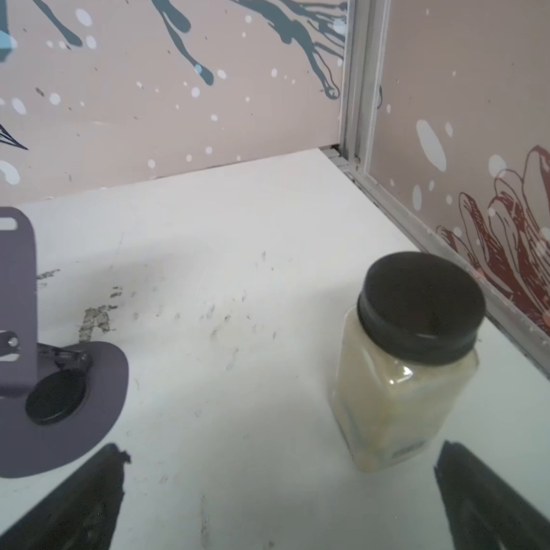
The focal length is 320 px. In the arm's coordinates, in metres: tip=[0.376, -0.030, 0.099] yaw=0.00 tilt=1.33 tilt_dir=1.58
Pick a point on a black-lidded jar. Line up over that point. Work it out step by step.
Black-lidded jar: at (408, 358)
Where the gripper would land: (287, 543)
Error right in the picture ~ 0.039 m
Error up in the picture ~ 0.023 m
Picture right, in the arm's axes = (cos(yaw), sin(yaw)) = (cos(0.00), sin(0.00)) = (1.000, 0.000)
Picture up, in the arm's axes = (-sin(yaw), cos(yaw)) = (0.000, 1.000)
Move = error right * picture right + error up * picture up = 0.039 * (1.000, 0.000) + 0.023 * (0.000, 1.000) = (0.039, 0.023) m
New position = tip + move = (0.376, -0.030) + (0.039, 0.023) = (0.415, -0.007) m
Distance to move = sqrt(0.039**2 + 0.023**2) = 0.045 m
Lined up to begin with (within 0.02 m)? 0.045 >= 0.02, so no
